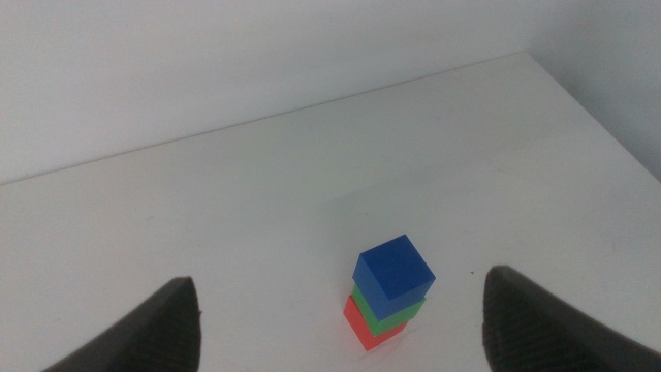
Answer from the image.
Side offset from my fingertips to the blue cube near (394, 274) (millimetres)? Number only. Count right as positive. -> 53
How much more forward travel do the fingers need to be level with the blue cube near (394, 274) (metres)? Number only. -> 0.260
